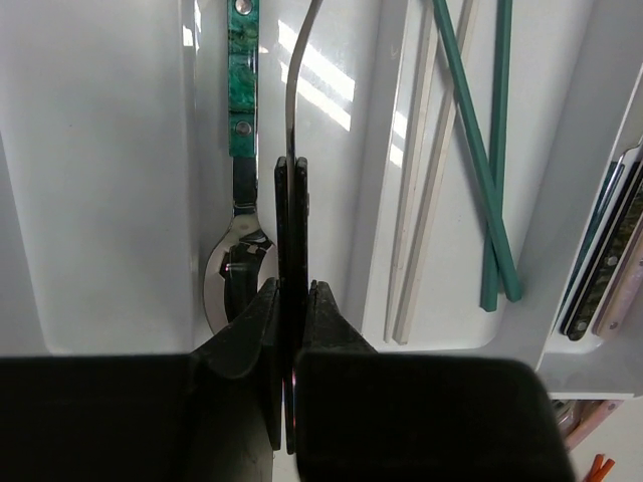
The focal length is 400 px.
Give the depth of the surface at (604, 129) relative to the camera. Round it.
18 centimeters.
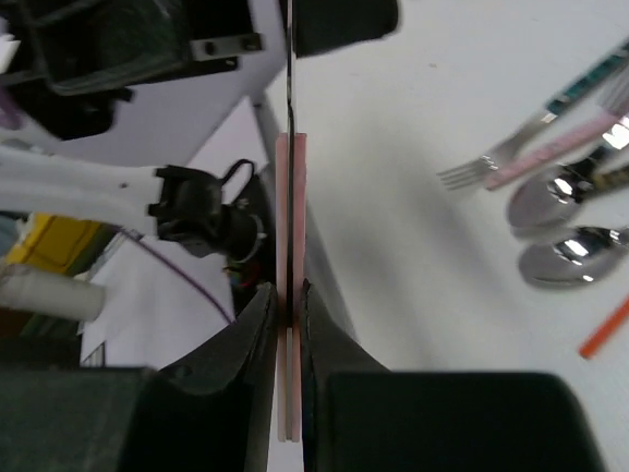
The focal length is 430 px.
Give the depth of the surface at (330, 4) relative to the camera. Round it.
17 centimeters.
